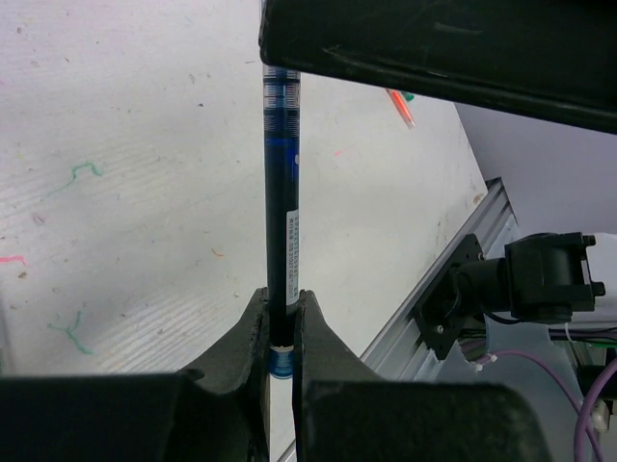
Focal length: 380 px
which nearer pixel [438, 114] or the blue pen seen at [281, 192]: the blue pen seen at [281, 192]
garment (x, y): no garment visible
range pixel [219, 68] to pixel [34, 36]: 11.9 centimetres
